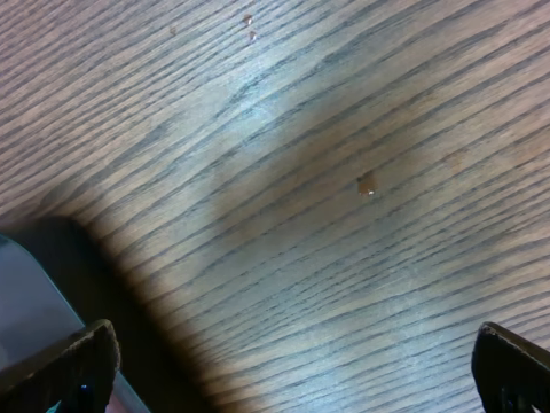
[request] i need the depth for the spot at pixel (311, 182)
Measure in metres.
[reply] Looks like 0.172 meters.
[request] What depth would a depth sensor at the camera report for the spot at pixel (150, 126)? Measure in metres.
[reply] It's about 0.172 meters away.
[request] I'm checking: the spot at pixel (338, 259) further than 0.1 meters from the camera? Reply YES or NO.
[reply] YES
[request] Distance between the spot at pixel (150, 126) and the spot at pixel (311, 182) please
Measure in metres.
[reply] Roughly 0.078 meters in a straight line.
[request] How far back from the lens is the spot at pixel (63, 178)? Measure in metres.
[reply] The spot at pixel (63, 178) sits about 0.182 meters away.
